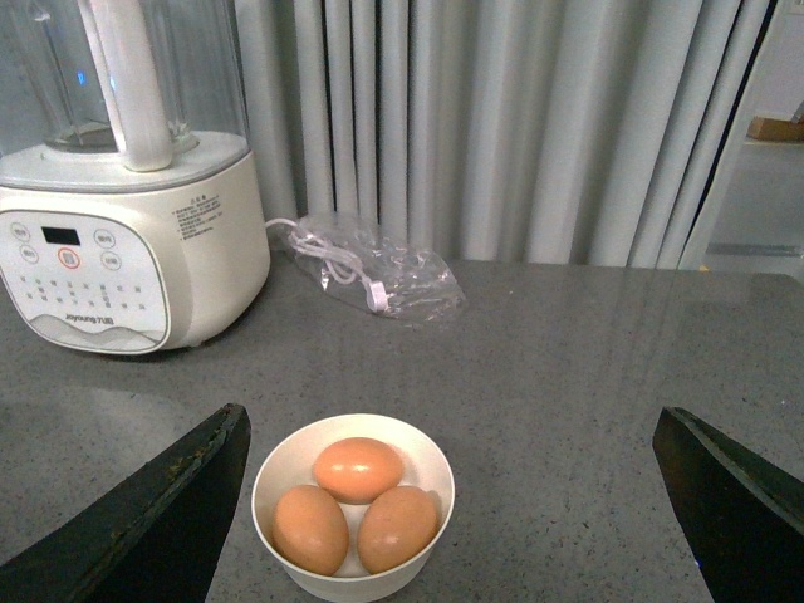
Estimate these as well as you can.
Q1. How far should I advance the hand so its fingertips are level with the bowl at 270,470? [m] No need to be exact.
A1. 0.14 metres in the pointing direction.

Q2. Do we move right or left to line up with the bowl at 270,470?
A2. It's left for the bowl at 270,470.

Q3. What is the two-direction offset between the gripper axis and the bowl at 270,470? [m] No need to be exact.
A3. Move 0.09 metres left and 0.17 metres down.

